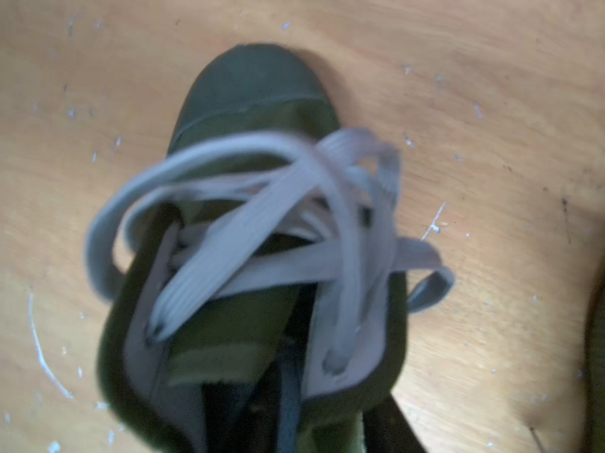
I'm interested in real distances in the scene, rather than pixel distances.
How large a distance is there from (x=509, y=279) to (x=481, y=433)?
0.085 m

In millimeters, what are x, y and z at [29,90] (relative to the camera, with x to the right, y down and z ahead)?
(-177, -83, 173)

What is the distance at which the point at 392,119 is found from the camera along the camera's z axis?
16.0 cm

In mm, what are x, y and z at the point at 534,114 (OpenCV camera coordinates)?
(148, -67, 156)

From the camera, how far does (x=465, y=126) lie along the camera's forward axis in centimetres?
15.8

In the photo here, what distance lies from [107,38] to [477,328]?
292 mm

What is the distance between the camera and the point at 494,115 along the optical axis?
6.20 inches

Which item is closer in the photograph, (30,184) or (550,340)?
(550,340)

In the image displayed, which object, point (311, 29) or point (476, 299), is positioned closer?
point (476, 299)

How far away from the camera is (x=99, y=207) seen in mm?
164

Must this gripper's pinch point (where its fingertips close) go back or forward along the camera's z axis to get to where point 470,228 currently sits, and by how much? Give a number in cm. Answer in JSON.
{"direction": "forward", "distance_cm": 5.7}

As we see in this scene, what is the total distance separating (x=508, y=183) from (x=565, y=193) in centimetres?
3.6

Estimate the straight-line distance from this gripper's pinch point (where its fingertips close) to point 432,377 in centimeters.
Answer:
9.4

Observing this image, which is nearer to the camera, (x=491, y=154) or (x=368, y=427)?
(x=368, y=427)

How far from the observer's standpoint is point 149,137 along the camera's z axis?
0.546 ft

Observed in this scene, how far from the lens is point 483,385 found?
0.143 m

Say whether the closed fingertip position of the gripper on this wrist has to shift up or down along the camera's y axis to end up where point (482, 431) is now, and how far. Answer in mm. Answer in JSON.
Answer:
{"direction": "down", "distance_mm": 60}

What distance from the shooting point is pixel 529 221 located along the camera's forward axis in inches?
5.93

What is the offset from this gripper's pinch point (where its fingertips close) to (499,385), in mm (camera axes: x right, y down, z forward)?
(111, 36, 48)

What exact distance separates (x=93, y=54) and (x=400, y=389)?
27.7 centimetres

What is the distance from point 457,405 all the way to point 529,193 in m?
0.128

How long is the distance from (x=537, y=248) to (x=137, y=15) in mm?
293

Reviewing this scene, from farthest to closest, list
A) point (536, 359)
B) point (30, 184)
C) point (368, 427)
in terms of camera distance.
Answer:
point (30, 184) → point (536, 359) → point (368, 427)

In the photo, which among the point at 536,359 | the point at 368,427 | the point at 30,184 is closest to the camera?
the point at 368,427

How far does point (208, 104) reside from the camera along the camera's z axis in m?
0.144

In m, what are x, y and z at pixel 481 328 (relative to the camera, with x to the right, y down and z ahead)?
(0.106, 0.057, 0.146)

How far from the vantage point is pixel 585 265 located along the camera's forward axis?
0.147 m
